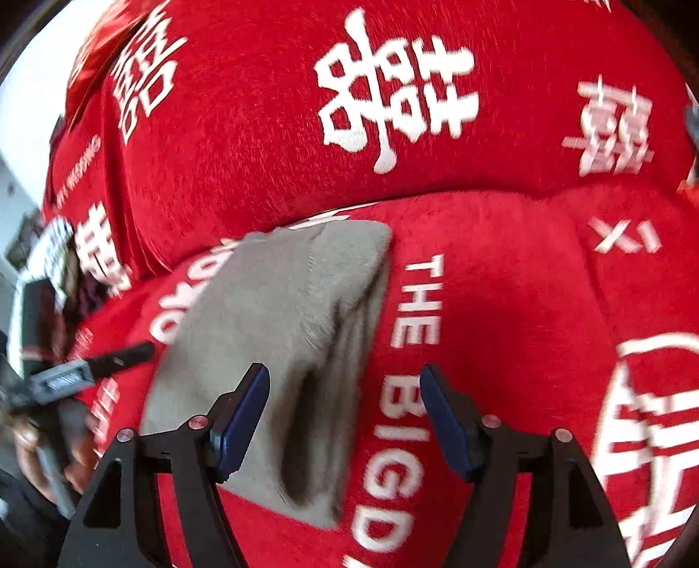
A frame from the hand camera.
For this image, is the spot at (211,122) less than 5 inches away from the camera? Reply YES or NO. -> NO.
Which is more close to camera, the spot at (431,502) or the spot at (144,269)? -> The spot at (431,502).
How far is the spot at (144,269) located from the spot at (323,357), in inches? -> Approx. 25 inches.
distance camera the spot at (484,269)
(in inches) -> Approx. 9 inches.
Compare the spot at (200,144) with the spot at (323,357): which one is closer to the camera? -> The spot at (323,357).
